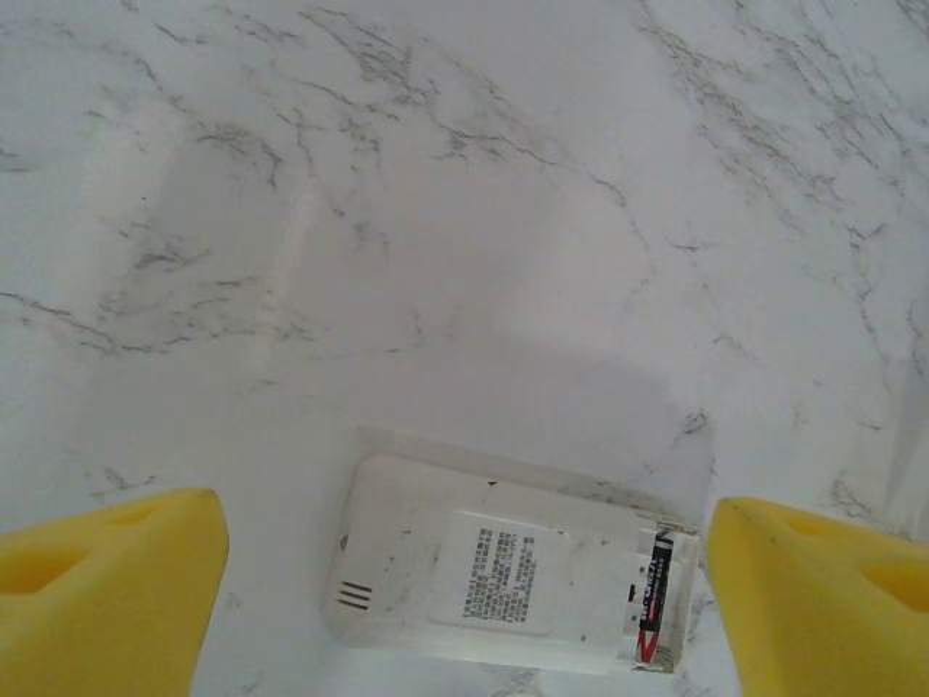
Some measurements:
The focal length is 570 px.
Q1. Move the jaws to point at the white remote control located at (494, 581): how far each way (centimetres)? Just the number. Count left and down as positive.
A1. -0.8, 7.0

